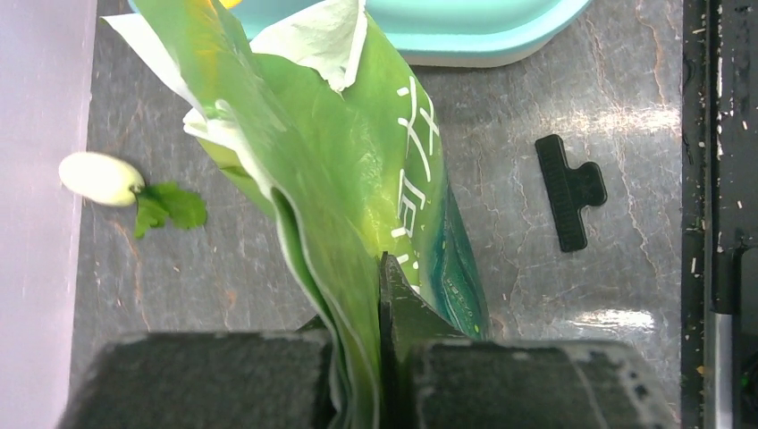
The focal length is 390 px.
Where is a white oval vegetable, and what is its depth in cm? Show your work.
Position in the image: (96, 174)
Edge pixels: (90, 200), (110, 156)
Size in pixels = √((110 - 90)² + (200 - 156)²) = 48 px
Actual size ≈ 5.8 cm
Depth = focal length · actual size / size in pixels = 390 · 5.8 / 48 = 47.1 cm
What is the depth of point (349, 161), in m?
0.141
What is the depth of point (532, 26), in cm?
25.9
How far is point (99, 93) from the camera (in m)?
0.537
